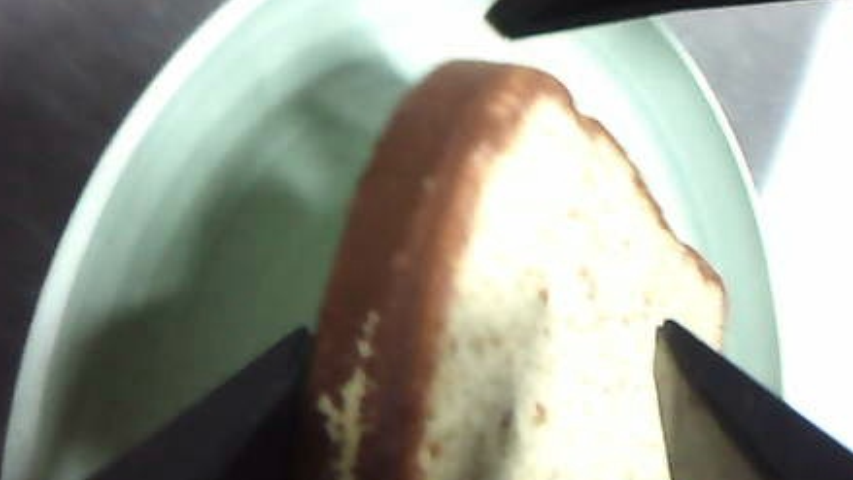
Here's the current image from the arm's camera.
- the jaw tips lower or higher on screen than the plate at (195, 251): lower
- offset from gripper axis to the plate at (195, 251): 0.048 m left and 0.004 m up
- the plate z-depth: 0.142 m
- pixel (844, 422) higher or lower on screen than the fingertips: lower
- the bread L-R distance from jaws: 0.002 m left
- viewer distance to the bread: 0.107 m
